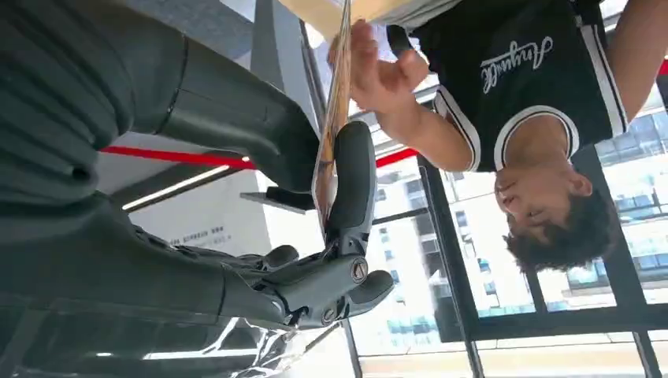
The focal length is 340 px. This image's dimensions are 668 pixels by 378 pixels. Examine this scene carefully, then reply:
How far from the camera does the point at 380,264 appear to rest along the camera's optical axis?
148.60 inches

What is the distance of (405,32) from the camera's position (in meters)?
0.974

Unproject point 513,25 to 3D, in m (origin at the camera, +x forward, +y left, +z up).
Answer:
(0.810, -0.431, 0.398)

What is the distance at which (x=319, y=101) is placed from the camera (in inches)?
67.46

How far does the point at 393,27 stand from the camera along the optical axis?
0.962 meters

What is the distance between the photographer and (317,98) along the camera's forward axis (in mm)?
1696

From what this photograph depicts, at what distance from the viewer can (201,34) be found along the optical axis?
1.762 m

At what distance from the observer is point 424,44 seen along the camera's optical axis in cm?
99.7

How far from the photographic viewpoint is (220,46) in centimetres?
191.5

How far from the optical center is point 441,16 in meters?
0.912
